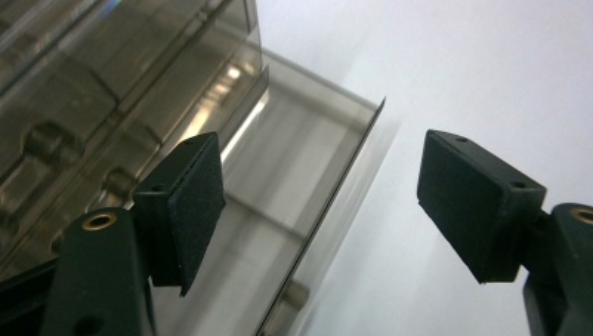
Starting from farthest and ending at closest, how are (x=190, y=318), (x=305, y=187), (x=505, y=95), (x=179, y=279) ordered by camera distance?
1. (x=505, y=95)
2. (x=305, y=187)
3. (x=190, y=318)
4. (x=179, y=279)

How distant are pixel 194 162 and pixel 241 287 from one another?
9.5cm

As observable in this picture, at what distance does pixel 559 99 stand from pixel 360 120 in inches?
5.13

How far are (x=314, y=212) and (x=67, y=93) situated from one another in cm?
12.0

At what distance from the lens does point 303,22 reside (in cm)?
22.1

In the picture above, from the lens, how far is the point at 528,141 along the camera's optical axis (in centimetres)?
19.0

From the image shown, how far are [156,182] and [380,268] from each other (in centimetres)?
12.5

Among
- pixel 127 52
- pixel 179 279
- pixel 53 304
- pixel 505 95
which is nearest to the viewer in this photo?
pixel 53 304

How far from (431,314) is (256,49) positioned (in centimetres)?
16.7

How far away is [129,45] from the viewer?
0.10 metres

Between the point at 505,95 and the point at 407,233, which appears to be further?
the point at 505,95

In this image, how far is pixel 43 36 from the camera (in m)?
0.08

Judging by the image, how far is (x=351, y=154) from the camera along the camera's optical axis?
18.6 cm

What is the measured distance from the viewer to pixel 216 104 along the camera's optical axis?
0.559 feet

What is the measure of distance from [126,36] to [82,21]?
0.02 m

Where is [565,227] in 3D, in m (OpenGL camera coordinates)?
(0.054, -0.012, -0.064)

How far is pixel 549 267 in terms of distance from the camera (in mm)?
67

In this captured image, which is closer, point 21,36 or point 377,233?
point 21,36

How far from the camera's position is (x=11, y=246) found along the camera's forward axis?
0.317 ft

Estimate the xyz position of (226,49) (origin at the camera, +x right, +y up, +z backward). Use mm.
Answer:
(-34, 57, -155)

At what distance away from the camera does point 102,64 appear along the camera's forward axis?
0.320ft

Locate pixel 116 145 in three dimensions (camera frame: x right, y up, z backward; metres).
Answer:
(-0.065, 0.008, -0.116)

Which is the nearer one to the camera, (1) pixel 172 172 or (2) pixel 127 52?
(1) pixel 172 172
